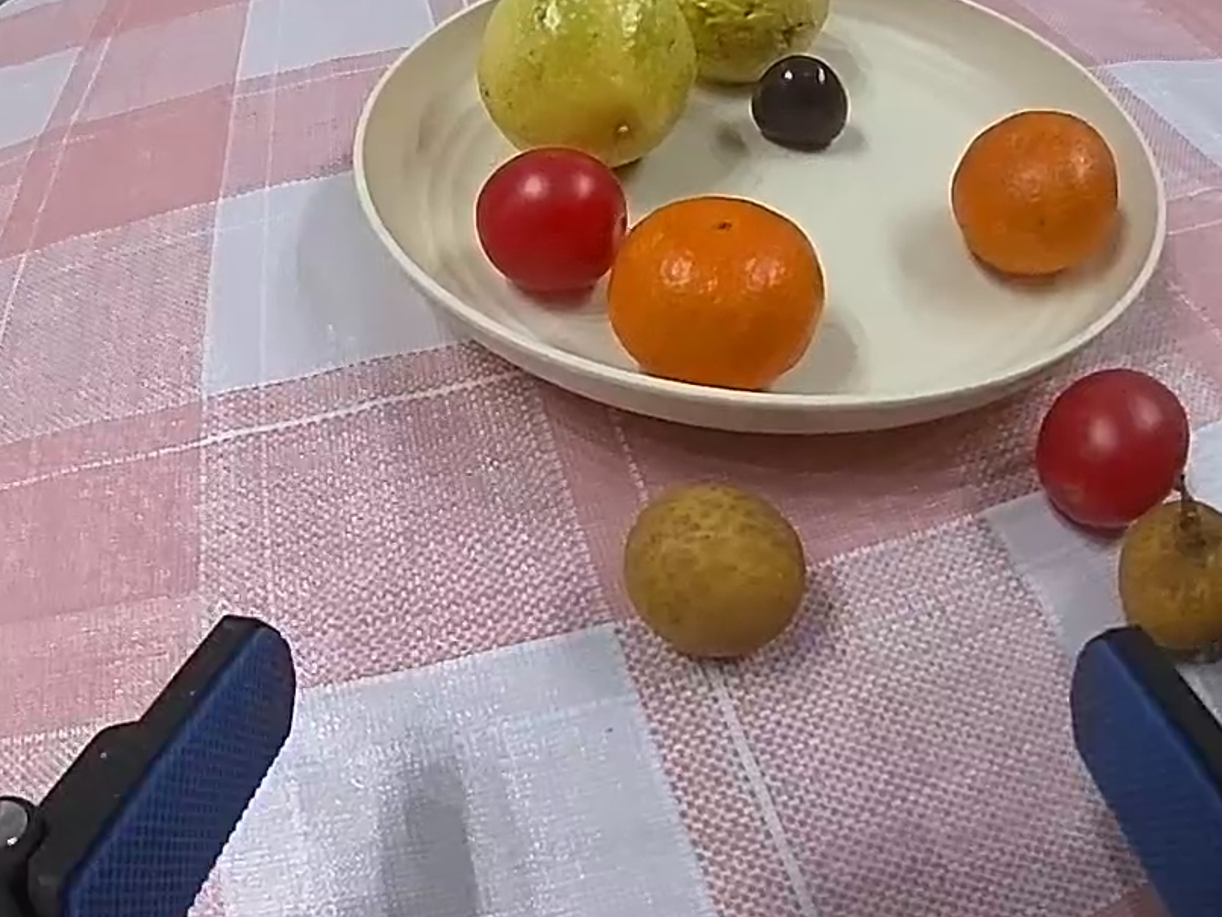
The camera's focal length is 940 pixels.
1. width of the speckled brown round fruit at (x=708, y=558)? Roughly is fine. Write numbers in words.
three centimetres
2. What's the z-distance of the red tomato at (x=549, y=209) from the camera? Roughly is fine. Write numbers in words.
eighteen centimetres
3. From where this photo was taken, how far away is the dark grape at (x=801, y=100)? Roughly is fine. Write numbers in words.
twenty-three centimetres
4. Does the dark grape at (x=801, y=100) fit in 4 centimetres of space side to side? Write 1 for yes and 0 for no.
1
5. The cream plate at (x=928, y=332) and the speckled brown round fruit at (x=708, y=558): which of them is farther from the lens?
the cream plate
